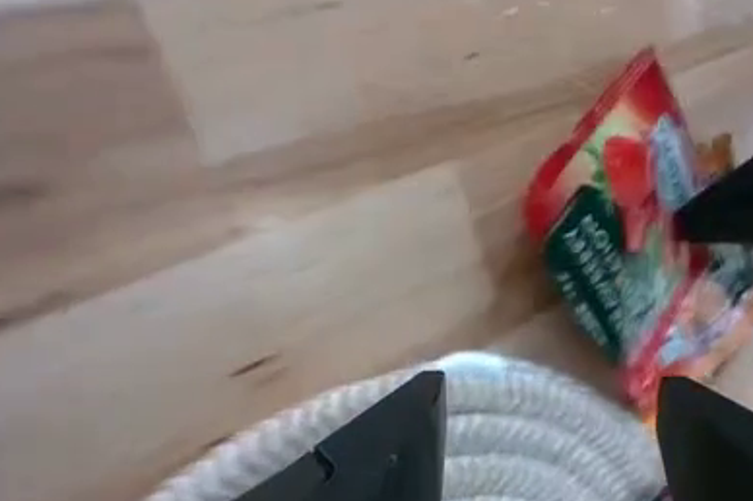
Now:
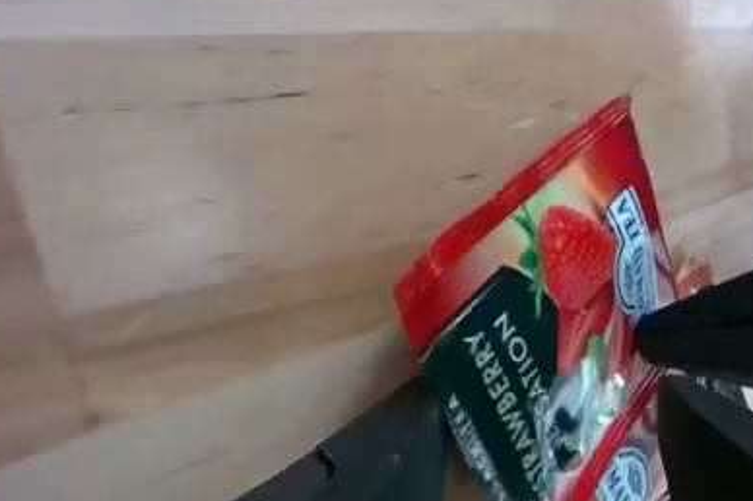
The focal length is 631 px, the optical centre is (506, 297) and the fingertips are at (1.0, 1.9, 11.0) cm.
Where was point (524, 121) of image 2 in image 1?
[510, 9]
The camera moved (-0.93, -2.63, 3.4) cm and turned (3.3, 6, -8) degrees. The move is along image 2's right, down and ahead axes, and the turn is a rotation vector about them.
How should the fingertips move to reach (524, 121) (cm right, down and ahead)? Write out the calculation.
Match in image 1: (510, 9)
Lens distortion: small
Corrected for the turn = (510, 9) rotated by (-3.3, -6, 8) degrees = (481, 50)
Parallax in y = 50 - 121 = -71 px
Pixels from centre = 50 - 297 = -247 px
Depth = (focal length * move down - pixels from centre * move ahead) / parallax = (631 * (-2.63) - (-247) * 3.4) / (-71) = (-1659.53 - (-839.8)) / (-71) = -819.73 / (-71) = 11.5 cm
Right of the camera = (x - centre x) * depth / focal length = (524 - 506) * 11.5 / 631 = 0.3 cm
Down from the camera = (y - centre y) * depth / focal length = (121 - 297) * 11.5 / 631 = -3.2 cm
From the fingertips = (right, down, depth) - fingertips = (0.3, -3.2, 11.5) - (1.0, 1.9, 11.0) = (-0.7, -5.1, 0.5) cm
Between the fingers? no
